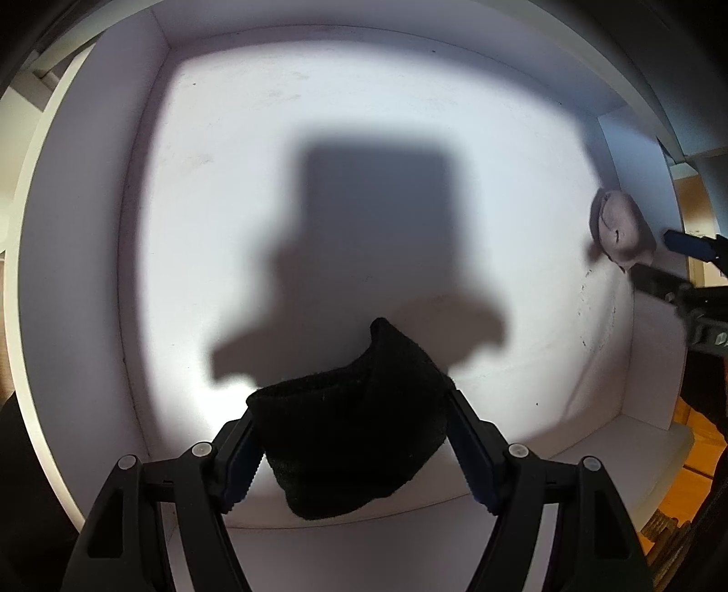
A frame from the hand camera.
> Guess how far the white box at (150, 150) is from the lens. Use cm. No need to be exact. Format: JSON
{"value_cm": 10}
> Guess how far the surface at (230, 447) is from the lens. Use cm. No need to be exact. Format: JSON
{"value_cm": 7}
> Guess how far the surface at (424, 176) is from the lens. Use cm. No need to be exact. Format: JSON
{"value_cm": 13}
